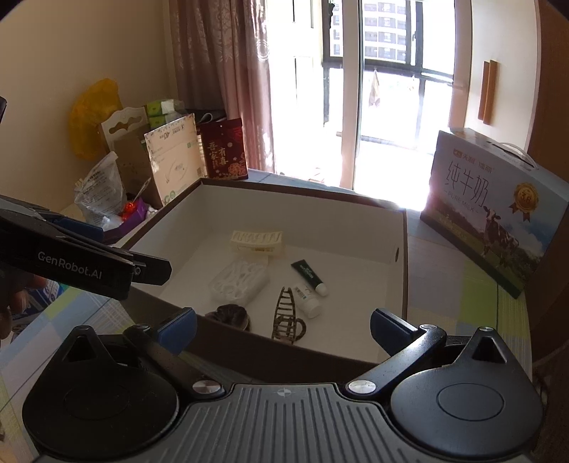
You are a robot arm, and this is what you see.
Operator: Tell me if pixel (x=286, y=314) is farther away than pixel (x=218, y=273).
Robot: No
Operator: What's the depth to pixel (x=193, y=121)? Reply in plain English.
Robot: From the viewpoint of this photo, pixel (x=193, y=121) is 1.250m away.
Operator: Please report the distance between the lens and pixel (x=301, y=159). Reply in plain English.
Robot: Pixel (x=301, y=159) sits 1.655m from the camera.
